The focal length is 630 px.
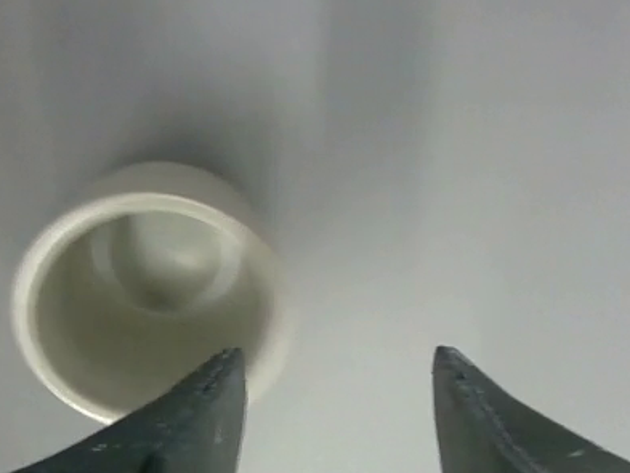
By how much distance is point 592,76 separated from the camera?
19.8 centimetres

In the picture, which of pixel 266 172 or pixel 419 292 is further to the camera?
pixel 419 292

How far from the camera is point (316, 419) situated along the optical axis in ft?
0.768

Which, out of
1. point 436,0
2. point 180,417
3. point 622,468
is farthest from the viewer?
point 436,0

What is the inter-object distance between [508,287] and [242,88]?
116mm

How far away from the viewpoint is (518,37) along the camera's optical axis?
0.191 metres

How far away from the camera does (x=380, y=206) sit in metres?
0.205

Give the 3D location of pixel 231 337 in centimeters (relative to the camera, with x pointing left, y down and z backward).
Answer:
(2.6, 3.2, -19.5)

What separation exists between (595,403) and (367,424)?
96 millimetres

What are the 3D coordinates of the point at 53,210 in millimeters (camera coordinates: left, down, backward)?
(79, -8, -193)

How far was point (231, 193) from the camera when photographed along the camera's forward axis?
0.187 metres

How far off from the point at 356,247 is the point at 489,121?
2.31 inches

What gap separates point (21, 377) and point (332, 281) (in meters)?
0.111

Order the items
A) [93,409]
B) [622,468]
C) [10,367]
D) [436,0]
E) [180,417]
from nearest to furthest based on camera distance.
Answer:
[622,468]
[180,417]
[93,409]
[436,0]
[10,367]

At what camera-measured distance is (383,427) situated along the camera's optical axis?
0.240m

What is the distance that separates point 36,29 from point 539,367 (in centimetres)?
20.5

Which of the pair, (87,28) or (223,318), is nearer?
(87,28)

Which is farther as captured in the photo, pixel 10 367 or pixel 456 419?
pixel 10 367

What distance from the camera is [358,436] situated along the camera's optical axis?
24.0cm

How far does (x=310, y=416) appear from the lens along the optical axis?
0.766ft

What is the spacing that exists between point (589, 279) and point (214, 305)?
0.136m

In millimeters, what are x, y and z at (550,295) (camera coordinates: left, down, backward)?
(-87, 22, -227)

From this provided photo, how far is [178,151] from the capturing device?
191mm
